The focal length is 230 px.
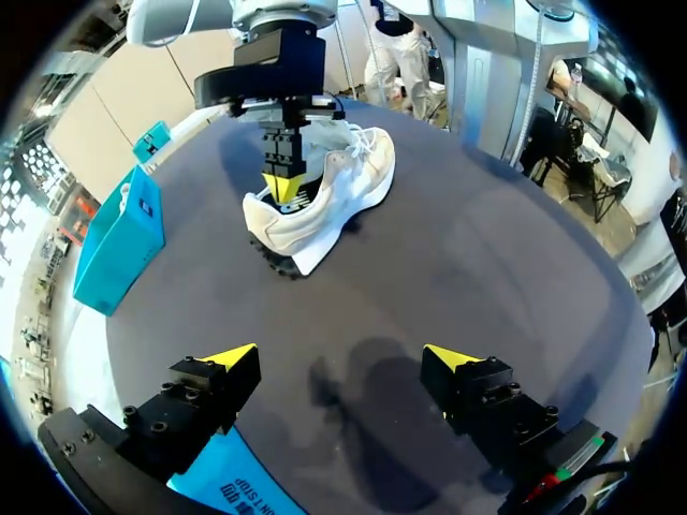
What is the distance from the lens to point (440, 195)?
32.5cm

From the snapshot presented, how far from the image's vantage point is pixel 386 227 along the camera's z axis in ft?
1.03

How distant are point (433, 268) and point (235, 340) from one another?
28.1 centimetres

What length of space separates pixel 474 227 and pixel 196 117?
1.88m

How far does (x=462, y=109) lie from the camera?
560 mm

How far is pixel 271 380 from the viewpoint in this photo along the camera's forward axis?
243 millimetres

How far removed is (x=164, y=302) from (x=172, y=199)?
0.34m

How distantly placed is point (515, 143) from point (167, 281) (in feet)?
3.48

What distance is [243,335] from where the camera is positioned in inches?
10.94

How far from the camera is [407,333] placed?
9.59 inches

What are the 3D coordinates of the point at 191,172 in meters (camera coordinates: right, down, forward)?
(-0.464, -0.279, 0.550)

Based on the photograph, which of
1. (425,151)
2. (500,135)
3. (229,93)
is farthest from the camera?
(500,135)

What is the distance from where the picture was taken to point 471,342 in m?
0.22

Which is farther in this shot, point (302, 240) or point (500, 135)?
point (500, 135)

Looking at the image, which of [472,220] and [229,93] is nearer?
[229,93]

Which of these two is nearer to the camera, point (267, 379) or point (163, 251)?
point (267, 379)

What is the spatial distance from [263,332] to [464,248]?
0.29 meters

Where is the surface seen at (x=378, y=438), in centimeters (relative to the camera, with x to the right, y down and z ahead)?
(4.0, 19.2, 19.1)

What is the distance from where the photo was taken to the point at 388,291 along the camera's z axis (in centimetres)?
27.2

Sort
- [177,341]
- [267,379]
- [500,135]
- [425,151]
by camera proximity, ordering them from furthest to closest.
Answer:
[500,135]
[425,151]
[177,341]
[267,379]

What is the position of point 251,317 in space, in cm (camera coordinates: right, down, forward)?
(-12.3, 7.5, 28.9)

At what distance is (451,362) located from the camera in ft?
0.26

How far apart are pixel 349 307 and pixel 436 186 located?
9.45 inches
